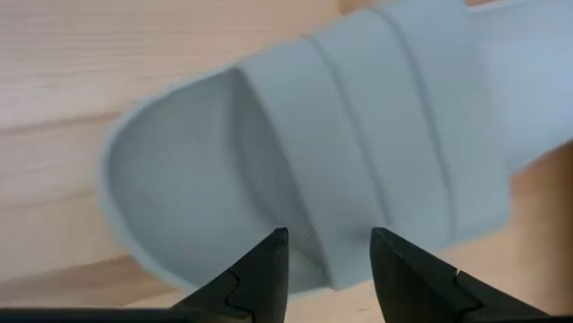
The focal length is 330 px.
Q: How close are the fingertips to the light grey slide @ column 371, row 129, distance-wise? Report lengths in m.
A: roughly 0.040 meters
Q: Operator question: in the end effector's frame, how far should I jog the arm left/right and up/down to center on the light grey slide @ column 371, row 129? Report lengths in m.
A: 0.016 meters right, then 0.035 meters up
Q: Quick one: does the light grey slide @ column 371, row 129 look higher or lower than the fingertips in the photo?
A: higher
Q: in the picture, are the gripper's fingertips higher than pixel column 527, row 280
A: yes
